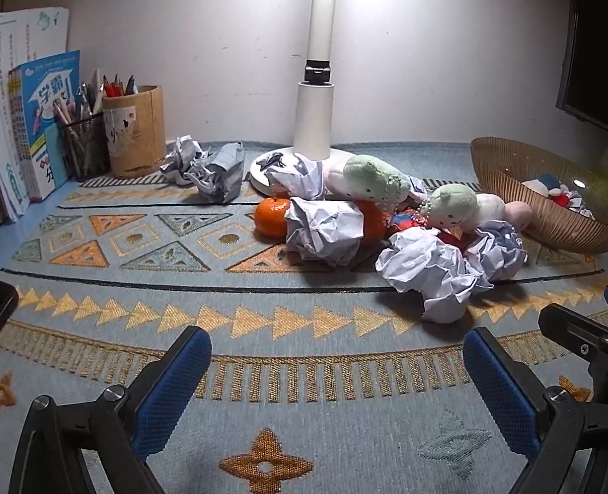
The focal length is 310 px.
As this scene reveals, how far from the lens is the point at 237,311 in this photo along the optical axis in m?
0.205

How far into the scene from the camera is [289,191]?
0.875 feet

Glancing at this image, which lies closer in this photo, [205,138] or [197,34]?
[197,34]

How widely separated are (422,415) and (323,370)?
0.064 m

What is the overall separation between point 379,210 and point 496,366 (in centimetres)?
18.5

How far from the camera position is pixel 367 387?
0.159 meters

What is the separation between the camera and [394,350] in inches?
7.09

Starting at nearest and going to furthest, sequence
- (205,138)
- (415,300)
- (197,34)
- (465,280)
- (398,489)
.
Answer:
1. (398,489)
2. (465,280)
3. (415,300)
4. (197,34)
5. (205,138)

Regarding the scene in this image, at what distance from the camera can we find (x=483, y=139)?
0.369m

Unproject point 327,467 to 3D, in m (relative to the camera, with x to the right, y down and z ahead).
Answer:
(0.008, 0.108, 0.121)

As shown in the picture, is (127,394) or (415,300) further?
(415,300)

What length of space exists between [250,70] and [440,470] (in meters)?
0.485

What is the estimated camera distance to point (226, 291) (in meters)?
0.220

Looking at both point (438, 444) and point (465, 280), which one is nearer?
point (438, 444)

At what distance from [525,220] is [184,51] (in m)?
0.492

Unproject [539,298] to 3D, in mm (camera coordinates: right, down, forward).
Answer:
(208, 48, 210)

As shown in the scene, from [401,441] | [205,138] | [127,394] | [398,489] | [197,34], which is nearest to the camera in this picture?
[127,394]

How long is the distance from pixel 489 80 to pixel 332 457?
1.771 feet

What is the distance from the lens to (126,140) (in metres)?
0.349

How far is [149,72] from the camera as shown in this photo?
37.7 cm

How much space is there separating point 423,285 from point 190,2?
18.76 inches

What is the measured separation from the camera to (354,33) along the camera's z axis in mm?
354

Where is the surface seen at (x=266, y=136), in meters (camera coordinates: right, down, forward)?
(-0.059, -0.169, 0.449)
